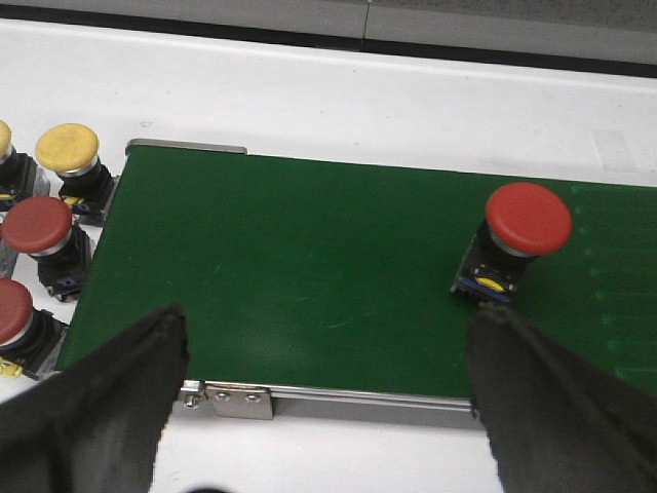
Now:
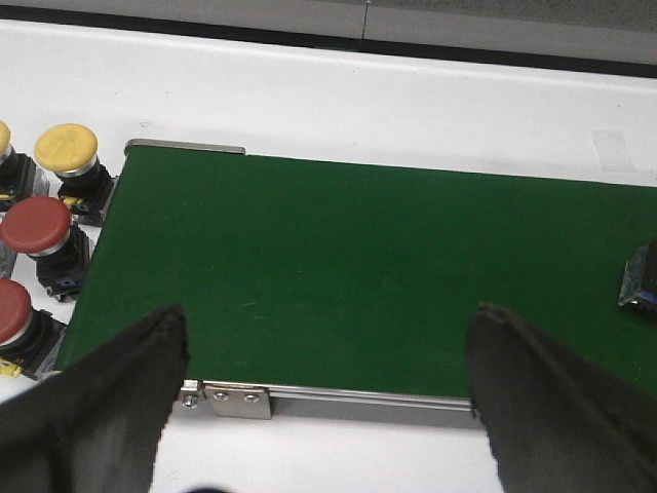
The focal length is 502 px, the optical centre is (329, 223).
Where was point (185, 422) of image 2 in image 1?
[186, 423]
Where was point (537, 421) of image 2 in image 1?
on the gripper
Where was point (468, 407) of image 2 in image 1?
[468, 407]
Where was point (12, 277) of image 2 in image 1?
[13, 277]
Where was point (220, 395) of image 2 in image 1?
[221, 396]
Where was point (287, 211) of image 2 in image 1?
[288, 211]
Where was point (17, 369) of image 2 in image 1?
[19, 369]
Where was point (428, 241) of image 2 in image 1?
[429, 242]
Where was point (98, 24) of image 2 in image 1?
[99, 23]
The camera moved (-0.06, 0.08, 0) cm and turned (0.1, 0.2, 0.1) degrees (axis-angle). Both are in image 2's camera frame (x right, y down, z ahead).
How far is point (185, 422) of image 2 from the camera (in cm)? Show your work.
Same point in image 1: (186, 423)
Lens distortion: small
With the camera's turn undone = (186, 423) rotated by (-0.1, -0.2, -0.1) degrees = (184, 424)
Disparity in y = 424 - 422 = 2 px, too small to triangulate
Depth ≈ 31.1 cm
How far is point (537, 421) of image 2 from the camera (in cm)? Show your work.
Same point in image 1: it moves with the camera, so can't triangulate
Depth ≈ 8.6 cm
